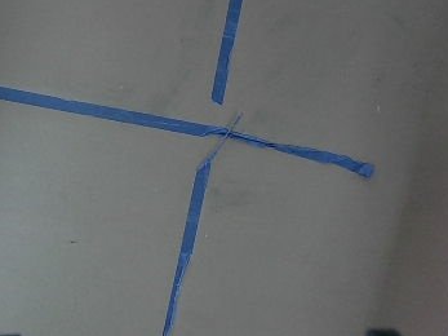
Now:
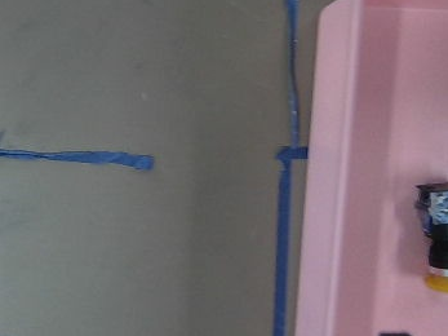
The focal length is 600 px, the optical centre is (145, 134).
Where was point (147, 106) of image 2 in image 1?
[379, 117]
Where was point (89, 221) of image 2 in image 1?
[302, 215]
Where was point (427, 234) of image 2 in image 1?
out of view
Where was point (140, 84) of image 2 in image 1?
[376, 96]
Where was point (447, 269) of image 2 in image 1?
out of view
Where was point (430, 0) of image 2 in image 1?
out of view
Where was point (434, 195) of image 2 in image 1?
out of view
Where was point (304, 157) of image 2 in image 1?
out of view
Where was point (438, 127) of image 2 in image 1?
out of view
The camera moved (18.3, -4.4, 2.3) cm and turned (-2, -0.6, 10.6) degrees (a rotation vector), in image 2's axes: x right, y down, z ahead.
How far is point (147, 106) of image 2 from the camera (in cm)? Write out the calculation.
In image 1: (379, 117)
Lens distortion: small
Without the rotation = (379, 117) rotated by (2, 0.6, -10.6) degrees = (378, 52)
Disparity in x = 378 - 147 = 231 px
Pixels from centre = 378 - 145 = 233 px
Depth = (focal length * move right - pixels from centre * move ahead) / disparity = (600 * 18.3 - 233 * 2.3) / 231 = (10980 - 535.9) / 231 = 10444.1 / 231 = 45.2 cm
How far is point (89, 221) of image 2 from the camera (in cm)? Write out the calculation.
In image 1: (302, 215)
Lens distortion: small
Without the rotation = (302, 215) rotated by (2, 0.6, -10.6) degrees = (318, 163)
Disparity in x = 318 - 89 = 229 px
Pixels from centre = 318 - 145 = 173 px
Depth = (focal length * move right - pixels from centre * move ahead) / disparity = (600 * 18.3 - 173 * 2.3) / 229 = (10980 - 397.9) / 229 = 10582.1 / 229 = 46.2 cm
